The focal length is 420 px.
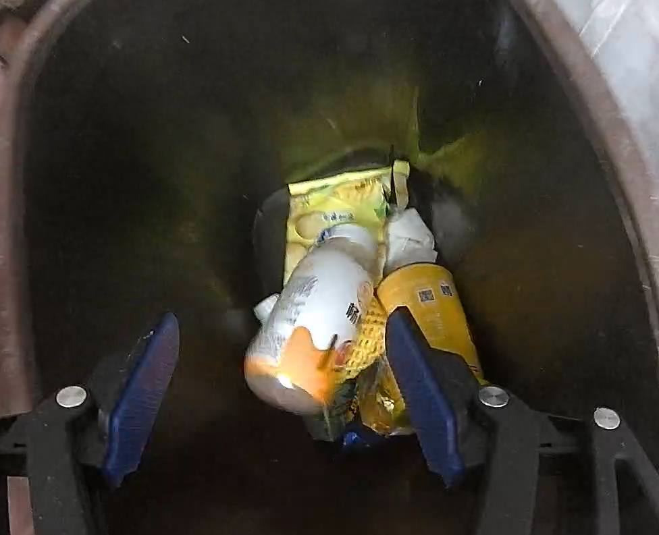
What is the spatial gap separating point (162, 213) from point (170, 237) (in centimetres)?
1.7

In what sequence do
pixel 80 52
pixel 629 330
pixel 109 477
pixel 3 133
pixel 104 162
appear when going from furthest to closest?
pixel 104 162 → pixel 80 52 → pixel 3 133 → pixel 629 330 → pixel 109 477

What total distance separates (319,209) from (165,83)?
0.190 meters

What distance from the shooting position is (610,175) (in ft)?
0.297

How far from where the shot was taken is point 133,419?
0.080 meters

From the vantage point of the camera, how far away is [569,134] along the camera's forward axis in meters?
0.103

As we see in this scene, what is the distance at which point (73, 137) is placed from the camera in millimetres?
161

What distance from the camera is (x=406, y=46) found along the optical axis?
0.645ft

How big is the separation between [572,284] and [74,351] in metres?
0.188

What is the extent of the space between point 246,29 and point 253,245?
0.699 feet

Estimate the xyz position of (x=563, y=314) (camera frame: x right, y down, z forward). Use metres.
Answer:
(0.090, 0.021, 0.142)

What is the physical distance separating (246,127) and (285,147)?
49 millimetres

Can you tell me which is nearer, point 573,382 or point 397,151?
point 573,382

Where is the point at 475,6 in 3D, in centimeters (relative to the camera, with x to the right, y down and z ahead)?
(5.6, -9.1, 12.2)

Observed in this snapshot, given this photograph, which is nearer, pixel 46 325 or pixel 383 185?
pixel 46 325

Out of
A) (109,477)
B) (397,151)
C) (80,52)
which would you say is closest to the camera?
(109,477)

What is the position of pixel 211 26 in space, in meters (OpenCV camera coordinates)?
(-0.058, -0.120, 0.177)

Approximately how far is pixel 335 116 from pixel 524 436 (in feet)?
0.852

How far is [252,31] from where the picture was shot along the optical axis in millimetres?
189

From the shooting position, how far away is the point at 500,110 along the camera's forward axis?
144 mm

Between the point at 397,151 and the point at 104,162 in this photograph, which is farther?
the point at 397,151

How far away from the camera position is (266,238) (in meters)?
0.372

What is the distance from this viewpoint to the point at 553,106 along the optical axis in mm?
106
